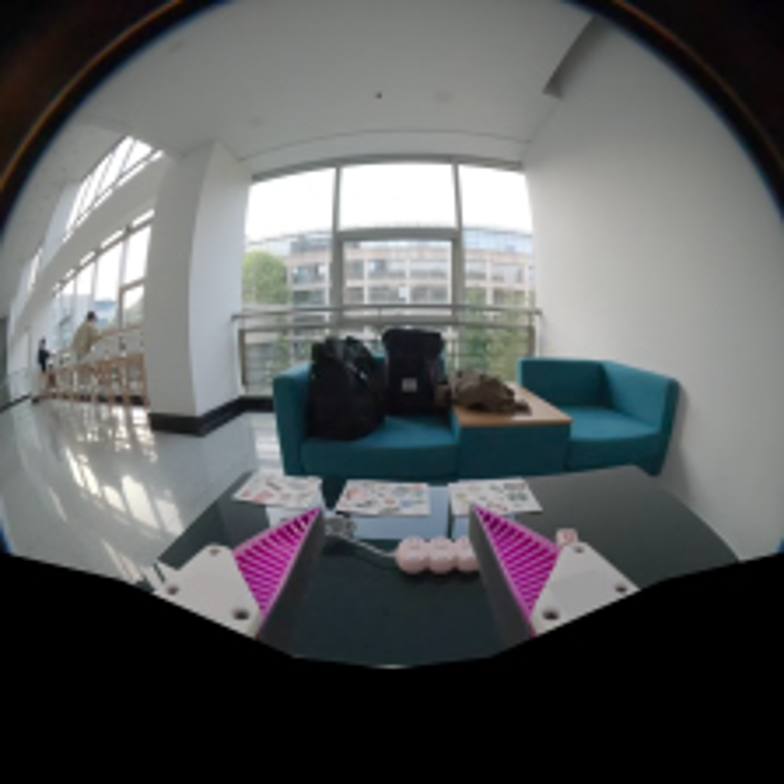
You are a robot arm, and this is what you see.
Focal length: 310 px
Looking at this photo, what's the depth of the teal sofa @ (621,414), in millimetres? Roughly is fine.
1332 mm.

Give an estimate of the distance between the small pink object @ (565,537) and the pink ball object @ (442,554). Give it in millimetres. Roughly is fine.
243 mm or so.

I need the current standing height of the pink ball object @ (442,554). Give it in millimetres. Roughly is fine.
I'd say 38 mm.

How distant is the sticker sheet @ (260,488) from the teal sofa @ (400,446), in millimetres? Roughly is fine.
Best guess: 536 mm.

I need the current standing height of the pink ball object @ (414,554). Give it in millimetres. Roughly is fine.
It stands 36 mm high.

